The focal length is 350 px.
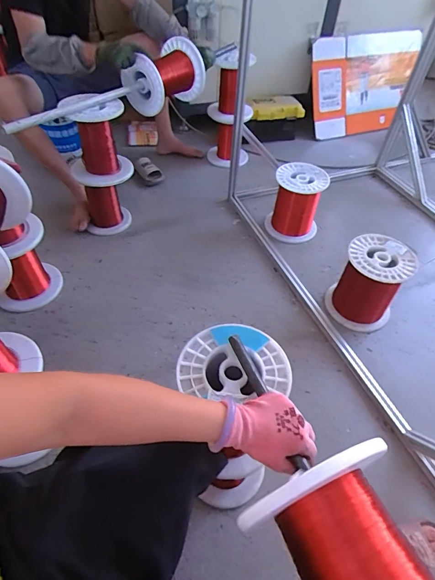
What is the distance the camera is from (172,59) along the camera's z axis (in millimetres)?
1288

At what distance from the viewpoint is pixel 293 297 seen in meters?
1.207

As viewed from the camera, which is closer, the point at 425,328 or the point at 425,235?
the point at 425,328

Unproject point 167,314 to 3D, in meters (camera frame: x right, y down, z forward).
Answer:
(-0.163, 0.080, 1.134)

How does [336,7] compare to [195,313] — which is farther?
[336,7]

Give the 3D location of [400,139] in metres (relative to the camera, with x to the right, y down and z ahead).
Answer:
(0.864, -0.707, 1.658)

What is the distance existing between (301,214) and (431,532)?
99.2 centimetres

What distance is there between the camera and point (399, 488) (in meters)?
0.857

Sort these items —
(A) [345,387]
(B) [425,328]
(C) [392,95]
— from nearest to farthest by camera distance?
(A) [345,387] < (B) [425,328] < (C) [392,95]

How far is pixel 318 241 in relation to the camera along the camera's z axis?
1398mm

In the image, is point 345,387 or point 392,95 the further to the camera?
point 392,95

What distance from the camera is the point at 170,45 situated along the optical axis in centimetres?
126.8

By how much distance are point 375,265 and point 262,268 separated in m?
0.412

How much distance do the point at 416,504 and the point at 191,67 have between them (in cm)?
149.9

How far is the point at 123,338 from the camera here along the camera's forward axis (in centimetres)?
106.7

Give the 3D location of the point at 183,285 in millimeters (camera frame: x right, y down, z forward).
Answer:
(-119, -15, 1230)

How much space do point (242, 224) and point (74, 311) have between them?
73.6 centimetres

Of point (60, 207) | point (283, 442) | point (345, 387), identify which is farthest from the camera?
point (60, 207)

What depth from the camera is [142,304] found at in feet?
3.797

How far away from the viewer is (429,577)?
1.133 ft

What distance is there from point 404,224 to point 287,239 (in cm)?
51.5

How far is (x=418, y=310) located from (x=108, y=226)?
1175mm

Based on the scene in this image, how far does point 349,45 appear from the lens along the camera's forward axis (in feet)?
5.834
